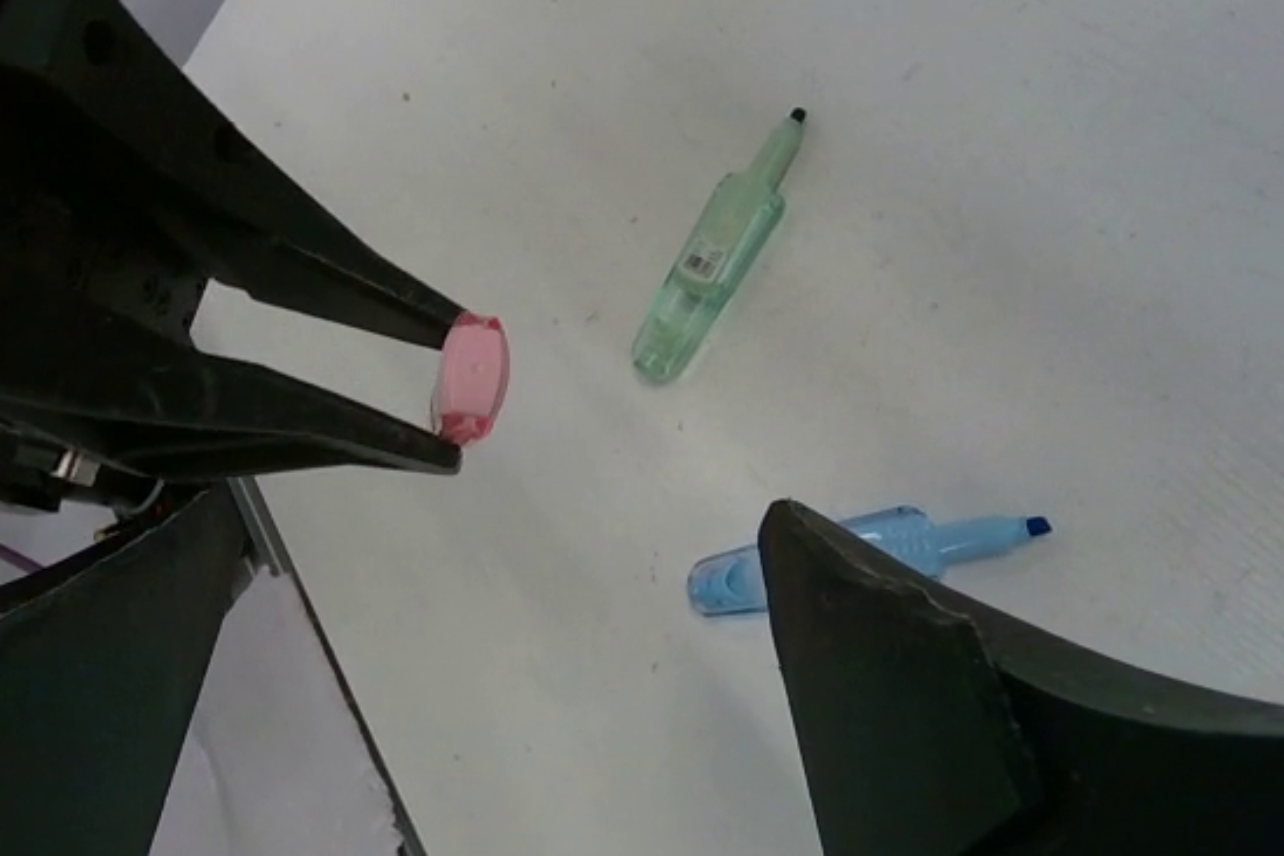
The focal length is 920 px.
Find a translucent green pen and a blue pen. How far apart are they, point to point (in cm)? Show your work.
Translucent green pen: pixel (747, 204), depth: about 34.1 cm
Blue pen: pixel (726, 583), depth: about 31.5 cm
Offset across the image: about 13.7 cm
Depth offset = 34.1 - 31.5 = 2.6 cm
Total distance = sqrt(offset across the image^2 + depth offset^2) = sqrt(13.7^2 + 2.6^2) = 13.9 cm
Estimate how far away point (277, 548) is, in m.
0.49
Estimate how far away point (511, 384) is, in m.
0.41
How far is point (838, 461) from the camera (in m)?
0.31
